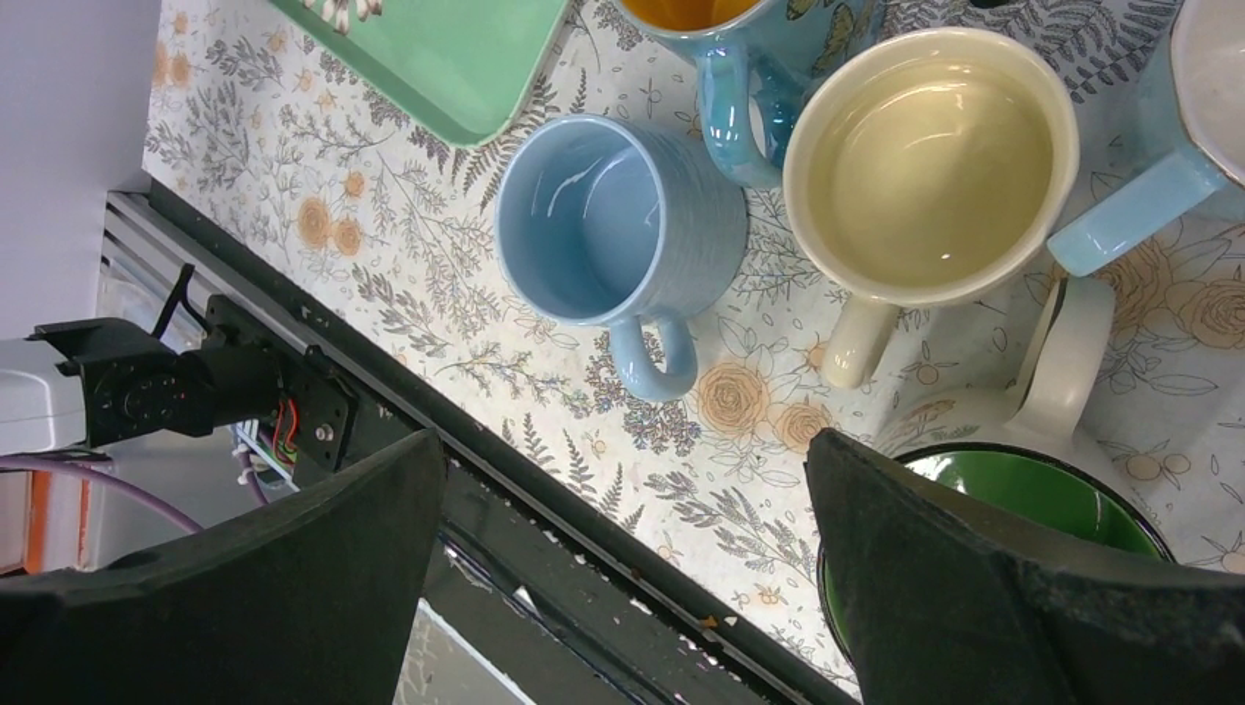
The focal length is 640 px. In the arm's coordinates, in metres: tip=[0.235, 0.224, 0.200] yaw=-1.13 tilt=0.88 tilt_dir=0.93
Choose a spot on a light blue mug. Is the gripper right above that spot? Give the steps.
Light blue mug: at (620, 209)
Going straight down, the gripper lands at: (821, 353)
Offset right in the picture ≈ -0.111 m
Offset up in the picture ≈ 0.076 m
Picture right, in the arm's axes = (cos(yaw), sin(yaw)) = (cos(-1.13), sin(-1.13)) = (0.427, -0.904)
Picture up, in the arm's axes = (-sin(yaw), cos(yaw)) = (0.904, 0.427)
Move = offset right · picture right + offset up · picture up = -0.111 · (0.427, -0.904) + 0.076 · (0.904, 0.427) = (0.021, 0.133) m
New position = tip + move = (0.235, 0.224) + (0.021, 0.133) = (0.256, 0.357) m
Length of the move = √(0.021² + 0.133²) = 0.135 m
Lined up (within 0.02 m)? 0.135 ≥ 0.02, so no
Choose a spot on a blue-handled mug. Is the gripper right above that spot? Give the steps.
Blue-handled mug: at (762, 44)
Going straight down, the gripper lands at: (821, 353)
Offset right in the picture ≈ -0.001 m
Offset up in the picture ≈ 0.118 m
Picture right, in the arm's axes = (cos(yaw), sin(yaw)) = (cos(-1.13), sin(-1.13)) = (0.427, -0.904)
Picture up, in the arm's axes = (-sin(yaw), cos(yaw)) = (0.904, 0.427)
Move = offset right · picture right + offset up · picture up = -0.001 · (0.427, -0.904) + 0.118 · (0.904, 0.427) = (0.106, 0.051) m
New position = tip + move = (0.235, 0.224) + (0.106, 0.051) = (0.341, 0.275) m
Length of the move = √(0.106² + 0.051²) = 0.118 m
Lined up (within 0.02 m)? 0.118 ≥ 0.02, so no
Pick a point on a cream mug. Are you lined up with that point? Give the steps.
Cream mug: at (935, 140)
Going straight down, the gripper lands at: (821, 353)
Offset right in the picture ≈ 0.048 m
Offset up in the picture ≈ 0.097 m
Picture right, in the arm's axes = (cos(yaw), sin(yaw)) = (cos(-1.13), sin(-1.13)) = (0.427, -0.904)
Picture up, in the arm's axes = (-sin(yaw), cos(yaw)) = (0.904, 0.427)
Move = offset right · picture right + offset up · picture up = 0.048 · (0.427, -0.904) + 0.097 · (0.904, 0.427) = (0.108, -0.002) m
New position = tip + move = (0.235, 0.224) + (0.108, -0.002) = (0.343, 0.222) m
Length of the move = √(0.108² + (-0.002)²) = 0.108 m
Lined up (within 0.02 m)? 0.108 ≥ 0.02, so no
